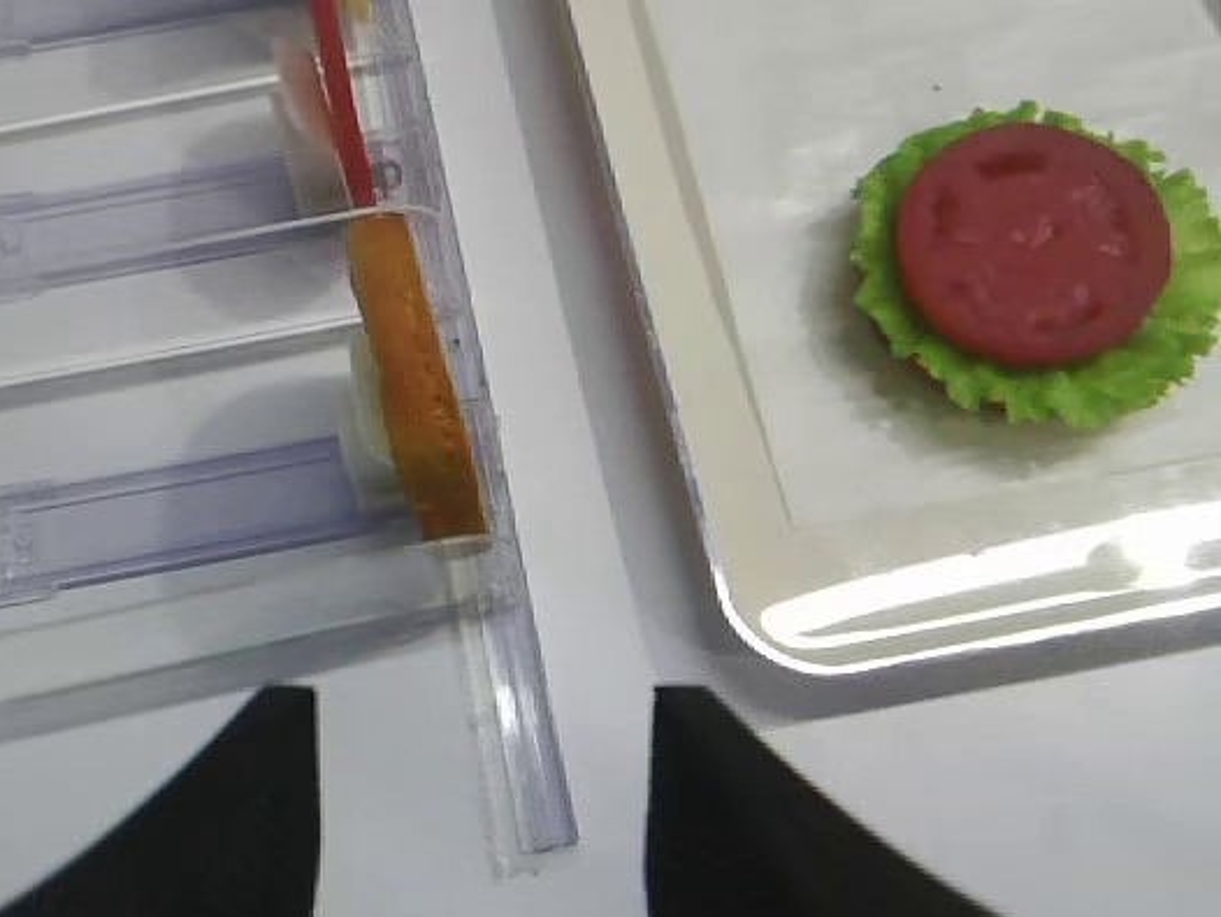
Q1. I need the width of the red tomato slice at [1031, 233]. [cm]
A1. Approximately 8.0 cm.

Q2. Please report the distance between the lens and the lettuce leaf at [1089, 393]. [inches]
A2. Approximately 13.4 in.

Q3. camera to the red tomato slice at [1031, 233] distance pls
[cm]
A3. Approximately 35.4 cm.

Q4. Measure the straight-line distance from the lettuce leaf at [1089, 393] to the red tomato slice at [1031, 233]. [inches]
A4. Approximately 2.1 in.

